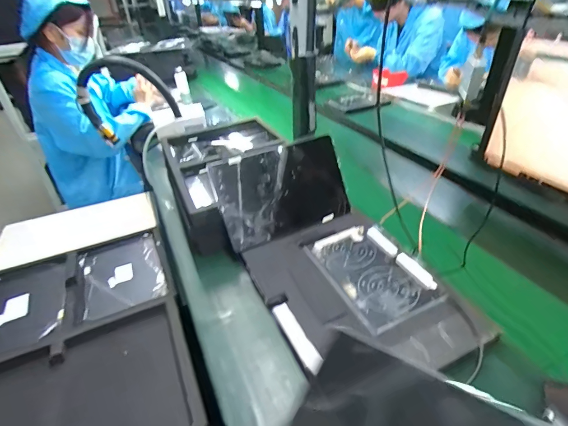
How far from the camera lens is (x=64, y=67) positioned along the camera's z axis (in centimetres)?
95.9

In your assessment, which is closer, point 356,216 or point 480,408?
point 480,408

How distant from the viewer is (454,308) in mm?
487

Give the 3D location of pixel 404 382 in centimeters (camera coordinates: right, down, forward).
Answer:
(9.5, 13.3, 26.7)

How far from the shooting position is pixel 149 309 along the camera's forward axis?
0.67 meters

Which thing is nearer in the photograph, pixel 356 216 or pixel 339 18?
pixel 356 216

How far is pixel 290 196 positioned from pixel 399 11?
1.44 meters

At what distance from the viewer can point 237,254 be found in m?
0.63

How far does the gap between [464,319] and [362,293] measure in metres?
0.14

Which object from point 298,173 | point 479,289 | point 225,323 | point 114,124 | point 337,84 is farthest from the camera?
point 337,84

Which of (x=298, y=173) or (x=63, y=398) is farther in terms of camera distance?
(x=298, y=173)

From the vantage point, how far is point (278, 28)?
2.37 m

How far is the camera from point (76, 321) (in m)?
0.66

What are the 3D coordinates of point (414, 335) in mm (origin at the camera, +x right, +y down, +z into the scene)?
(177, 166, 461)

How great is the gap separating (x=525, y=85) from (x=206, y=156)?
0.69 meters

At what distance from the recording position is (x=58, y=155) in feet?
3.54

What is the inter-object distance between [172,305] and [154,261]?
157 mm

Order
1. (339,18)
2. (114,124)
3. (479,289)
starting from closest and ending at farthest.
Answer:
(479,289) → (114,124) → (339,18)

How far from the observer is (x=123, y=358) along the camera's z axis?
60.0cm

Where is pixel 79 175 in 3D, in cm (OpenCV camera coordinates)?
(-68.4, -12.6, 113.7)

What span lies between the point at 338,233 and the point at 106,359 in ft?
1.55

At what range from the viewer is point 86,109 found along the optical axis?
911mm

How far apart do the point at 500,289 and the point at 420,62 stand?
1436mm
